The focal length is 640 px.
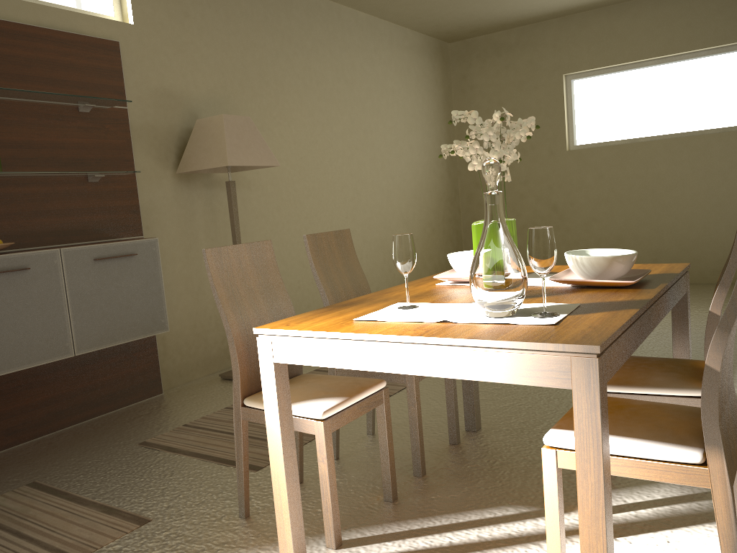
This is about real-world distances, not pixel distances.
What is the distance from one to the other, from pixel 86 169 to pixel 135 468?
5.96 feet

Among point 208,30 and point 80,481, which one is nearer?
point 80,481

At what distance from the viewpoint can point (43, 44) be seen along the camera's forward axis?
3.56m

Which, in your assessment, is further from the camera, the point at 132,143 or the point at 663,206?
the point at 663,206

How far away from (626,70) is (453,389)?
17.7 ft

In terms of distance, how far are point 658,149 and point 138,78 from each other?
206 inches

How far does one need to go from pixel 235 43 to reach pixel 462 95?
3.72 meters

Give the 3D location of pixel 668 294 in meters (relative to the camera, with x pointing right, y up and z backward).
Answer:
(0.99, -0.06, -2.11)

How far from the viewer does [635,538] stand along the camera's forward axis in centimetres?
203

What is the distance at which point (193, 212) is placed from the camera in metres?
4.49

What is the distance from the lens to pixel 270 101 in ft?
16.9

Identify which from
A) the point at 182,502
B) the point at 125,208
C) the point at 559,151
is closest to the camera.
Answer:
the point at 182,502

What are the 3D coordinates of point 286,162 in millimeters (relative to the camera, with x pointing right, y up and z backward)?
(-681, 950, -5318)

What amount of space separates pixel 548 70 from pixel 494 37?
0.80 meters

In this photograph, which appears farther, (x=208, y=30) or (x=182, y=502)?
(x=208, y=30)

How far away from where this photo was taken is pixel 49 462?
10.3ft

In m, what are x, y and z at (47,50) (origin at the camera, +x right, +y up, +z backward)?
(-1.80, 1.27, -3.58)

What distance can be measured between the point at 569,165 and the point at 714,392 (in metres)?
6.15

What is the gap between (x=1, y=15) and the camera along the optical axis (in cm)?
342

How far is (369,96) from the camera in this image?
6.36 meters

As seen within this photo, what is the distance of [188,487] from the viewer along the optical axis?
2.71m

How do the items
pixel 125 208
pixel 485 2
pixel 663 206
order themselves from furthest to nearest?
pixel 663 206 > pixel 485 2 > pixel 125 208

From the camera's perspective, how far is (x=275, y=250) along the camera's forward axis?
5.19 metres
